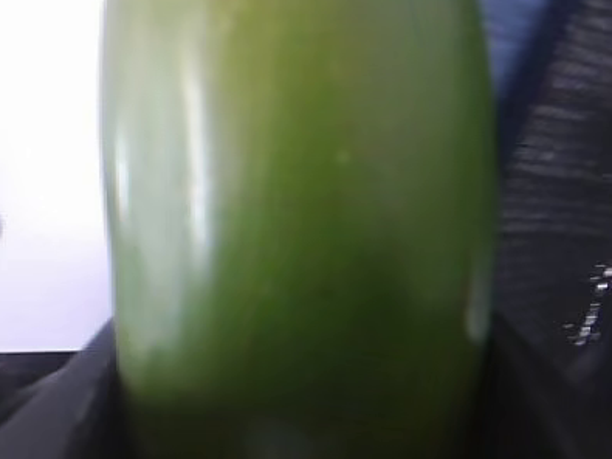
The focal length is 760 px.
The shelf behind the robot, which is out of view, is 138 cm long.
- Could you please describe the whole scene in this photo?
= A smooth, shiny green object fills the middle of the view, very close to the camera and out of focus. Behind it there is a bright white area on the left and dark surfaces on the right and along the bottom.
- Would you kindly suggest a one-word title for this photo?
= Green
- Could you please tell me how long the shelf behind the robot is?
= The shelf behind the robot is 138 cm long.
- At what distance from the camera does the point at pixel (298, 238) appear (cm)? Digits only.
= 8.5
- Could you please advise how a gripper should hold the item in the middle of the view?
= Gently, by its sides.
